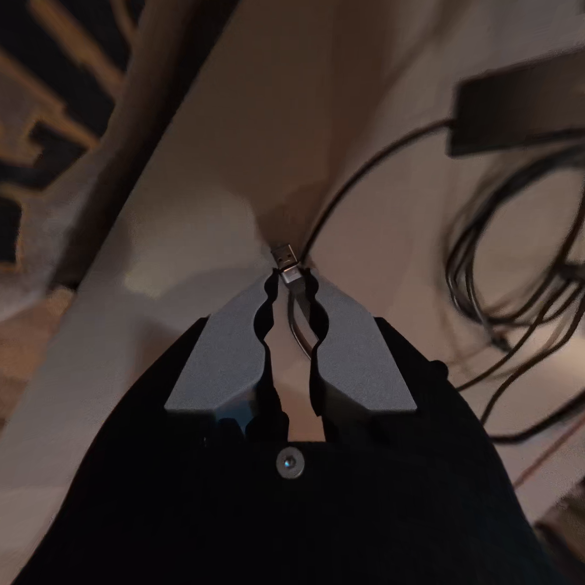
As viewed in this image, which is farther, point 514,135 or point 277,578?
point 514,135

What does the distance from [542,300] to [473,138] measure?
0.222 m

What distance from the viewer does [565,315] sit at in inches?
10.13

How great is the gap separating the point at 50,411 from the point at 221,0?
0.253 m

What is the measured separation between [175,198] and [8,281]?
10.1 centimetres

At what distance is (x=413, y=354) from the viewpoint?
8.0 cm

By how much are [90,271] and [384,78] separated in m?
0.200

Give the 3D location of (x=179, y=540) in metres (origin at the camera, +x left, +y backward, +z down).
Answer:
(0.019, -0.041, 0.041)

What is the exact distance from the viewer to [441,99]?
0.151 meters

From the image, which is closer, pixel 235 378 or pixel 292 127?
pixel 235 378

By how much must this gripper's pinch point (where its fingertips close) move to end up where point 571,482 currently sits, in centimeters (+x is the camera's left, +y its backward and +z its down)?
(-47.6, -26.6, 33.8)

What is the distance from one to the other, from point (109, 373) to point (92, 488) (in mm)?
138

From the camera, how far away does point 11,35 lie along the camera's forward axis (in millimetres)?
76

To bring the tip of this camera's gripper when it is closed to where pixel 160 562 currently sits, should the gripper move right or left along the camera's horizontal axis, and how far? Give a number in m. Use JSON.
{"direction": "left", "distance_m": 0.020}

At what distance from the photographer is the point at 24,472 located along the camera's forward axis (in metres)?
0.170

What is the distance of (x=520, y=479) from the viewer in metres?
0.367

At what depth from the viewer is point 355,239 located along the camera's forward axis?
171mm

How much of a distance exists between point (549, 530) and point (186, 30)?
227.7 cm

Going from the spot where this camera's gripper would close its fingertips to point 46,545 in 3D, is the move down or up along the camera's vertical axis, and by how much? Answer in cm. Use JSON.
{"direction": "down", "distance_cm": 5.8}

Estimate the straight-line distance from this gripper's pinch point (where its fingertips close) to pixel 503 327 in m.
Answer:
0.230

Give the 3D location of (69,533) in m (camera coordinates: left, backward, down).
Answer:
(0.040, -0.044, 0.043)

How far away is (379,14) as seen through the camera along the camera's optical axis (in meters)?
0.128

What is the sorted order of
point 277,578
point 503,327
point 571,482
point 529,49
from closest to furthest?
1. point 277,578
2. point 529,49
3. point 503,327
4. point 571,482

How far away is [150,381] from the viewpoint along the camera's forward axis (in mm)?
71

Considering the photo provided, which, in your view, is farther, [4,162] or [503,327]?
[503,327]

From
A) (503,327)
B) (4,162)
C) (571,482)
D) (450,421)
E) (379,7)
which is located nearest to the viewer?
(450,421)

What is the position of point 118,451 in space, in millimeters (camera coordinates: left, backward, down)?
(40, -56, 36)
